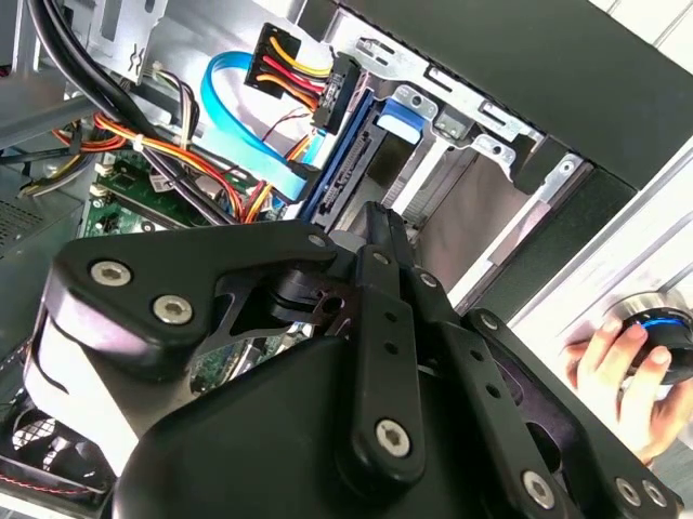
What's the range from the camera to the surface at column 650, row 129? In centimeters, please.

13.7 centimeters

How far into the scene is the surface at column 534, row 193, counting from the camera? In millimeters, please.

159 millimeters

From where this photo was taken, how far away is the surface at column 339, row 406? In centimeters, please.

7.3 centimeters

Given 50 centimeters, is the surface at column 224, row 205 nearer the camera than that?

yes

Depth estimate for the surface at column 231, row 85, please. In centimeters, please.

31.0 centimeters

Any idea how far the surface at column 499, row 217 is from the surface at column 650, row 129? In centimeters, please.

7.3 centimeters

